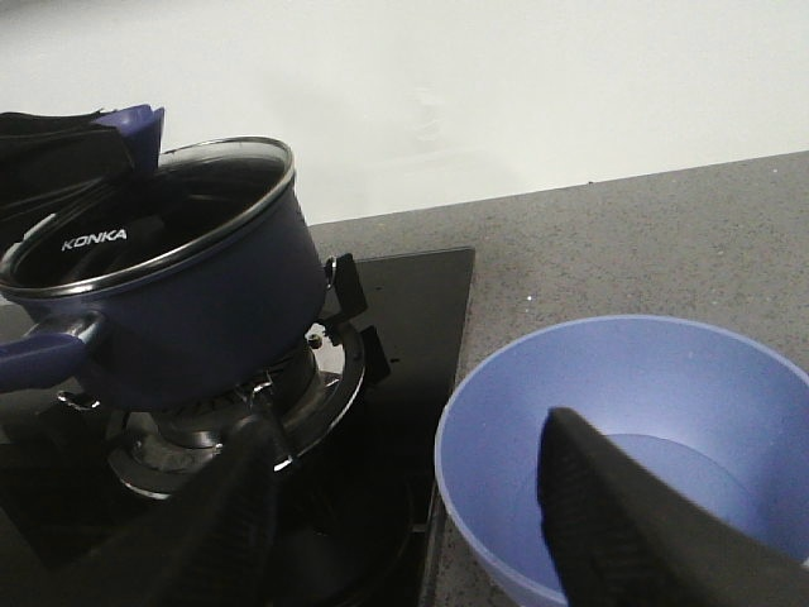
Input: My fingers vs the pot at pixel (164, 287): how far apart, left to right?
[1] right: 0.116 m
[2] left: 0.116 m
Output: [2]
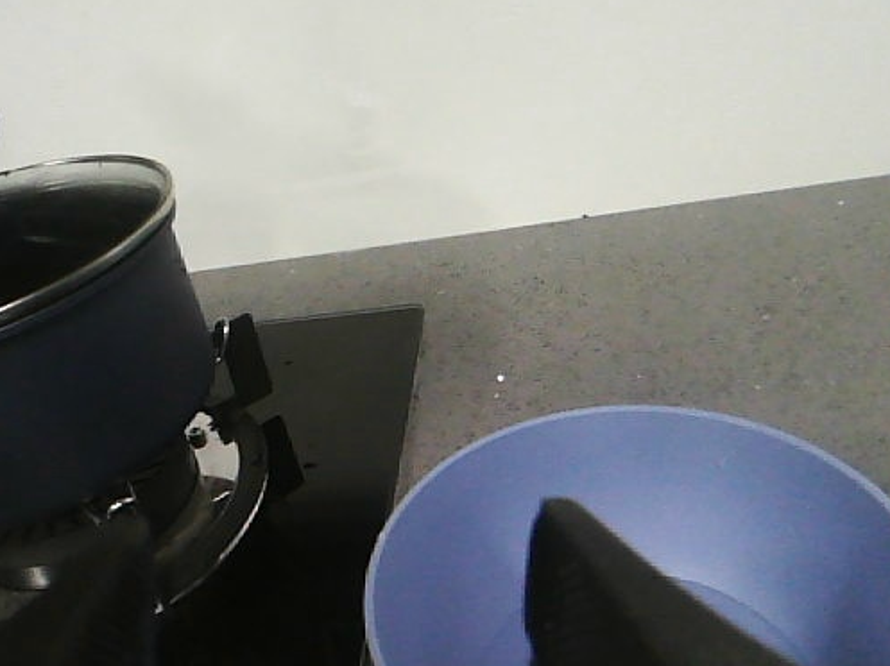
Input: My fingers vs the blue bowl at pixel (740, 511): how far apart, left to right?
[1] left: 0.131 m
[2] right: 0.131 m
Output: [2]
